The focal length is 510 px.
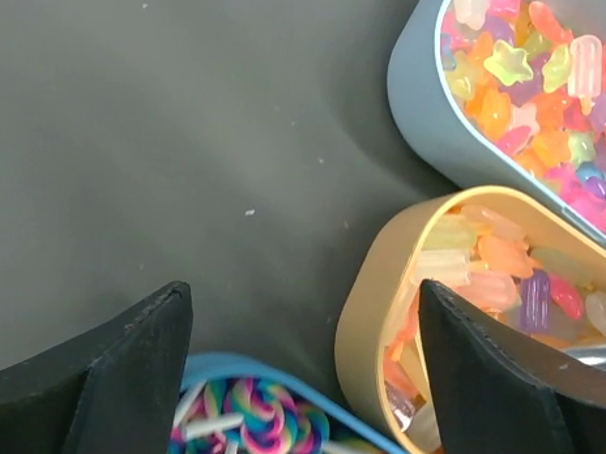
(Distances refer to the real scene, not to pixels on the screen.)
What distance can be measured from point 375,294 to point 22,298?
0.381ft

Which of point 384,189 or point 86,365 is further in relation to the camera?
point 384,189

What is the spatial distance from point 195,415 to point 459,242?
0.383ft

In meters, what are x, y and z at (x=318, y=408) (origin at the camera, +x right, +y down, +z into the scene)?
(0.005, 0.060, 0.169)

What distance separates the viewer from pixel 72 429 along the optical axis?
74 mm

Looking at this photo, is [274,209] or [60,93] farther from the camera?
[274,209]

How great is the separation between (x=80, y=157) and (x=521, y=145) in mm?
182

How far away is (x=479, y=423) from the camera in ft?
0.31

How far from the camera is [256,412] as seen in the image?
15.2 centimetres

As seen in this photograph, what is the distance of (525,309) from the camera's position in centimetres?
21.4

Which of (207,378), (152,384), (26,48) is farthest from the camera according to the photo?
(26,48)

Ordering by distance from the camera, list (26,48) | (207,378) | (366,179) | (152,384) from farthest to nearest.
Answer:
(366,179)
(26,48)
(207,378)
(152,384)

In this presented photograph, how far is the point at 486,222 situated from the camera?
205 millimetres

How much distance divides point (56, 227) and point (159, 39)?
7.7cm

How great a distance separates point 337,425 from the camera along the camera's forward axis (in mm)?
170

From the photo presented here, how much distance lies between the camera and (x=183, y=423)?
0.15 m

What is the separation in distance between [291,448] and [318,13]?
166 millimetres

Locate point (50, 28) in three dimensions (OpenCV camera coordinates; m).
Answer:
(-0.087, -0.068, 0.173)

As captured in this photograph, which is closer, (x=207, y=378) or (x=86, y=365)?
(x=86, y=365)

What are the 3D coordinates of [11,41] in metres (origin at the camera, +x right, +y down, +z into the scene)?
(-0.097, -0.062, 0.168)

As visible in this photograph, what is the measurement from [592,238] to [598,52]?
9.1 cm

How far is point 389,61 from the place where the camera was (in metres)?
0.21

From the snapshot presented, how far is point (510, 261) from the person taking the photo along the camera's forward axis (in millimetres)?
211
